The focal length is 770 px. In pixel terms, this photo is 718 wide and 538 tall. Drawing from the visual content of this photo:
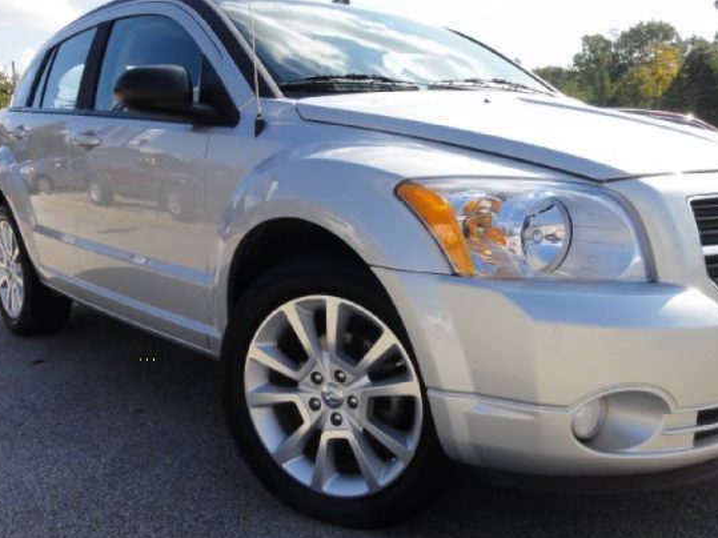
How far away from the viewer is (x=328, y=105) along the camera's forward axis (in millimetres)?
2490

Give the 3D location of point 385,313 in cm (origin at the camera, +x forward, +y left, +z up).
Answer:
(207, -7, -12)

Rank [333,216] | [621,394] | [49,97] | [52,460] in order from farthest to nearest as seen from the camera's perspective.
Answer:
[49,97] > [52,460] > [333,216] > [621,394]

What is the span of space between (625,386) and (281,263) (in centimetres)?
117

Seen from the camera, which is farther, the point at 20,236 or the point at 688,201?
the point at 20,236

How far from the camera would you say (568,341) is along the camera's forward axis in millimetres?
1768

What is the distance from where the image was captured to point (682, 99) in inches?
2803

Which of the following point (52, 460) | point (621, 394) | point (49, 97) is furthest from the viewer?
point (49, 97)

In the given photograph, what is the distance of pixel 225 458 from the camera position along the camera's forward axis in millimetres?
2864

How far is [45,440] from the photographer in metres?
3.09

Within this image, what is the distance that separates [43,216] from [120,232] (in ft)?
3.39

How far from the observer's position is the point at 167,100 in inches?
105

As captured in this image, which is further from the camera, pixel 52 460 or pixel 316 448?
pixel 52 460

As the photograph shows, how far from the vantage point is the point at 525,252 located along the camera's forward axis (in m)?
1.86

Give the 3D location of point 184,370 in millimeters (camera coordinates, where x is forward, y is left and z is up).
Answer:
(3975, 889, -523)

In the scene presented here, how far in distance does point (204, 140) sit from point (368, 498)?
140cm

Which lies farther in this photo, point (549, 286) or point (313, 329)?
point (313, 329)

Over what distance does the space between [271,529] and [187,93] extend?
4.88ft

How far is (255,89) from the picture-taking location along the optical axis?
2.69m

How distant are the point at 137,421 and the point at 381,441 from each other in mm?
1492

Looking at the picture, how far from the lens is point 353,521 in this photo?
2221 mm

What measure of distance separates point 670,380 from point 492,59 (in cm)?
242

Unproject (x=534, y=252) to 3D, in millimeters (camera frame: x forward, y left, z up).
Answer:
(1861, -432, 41)
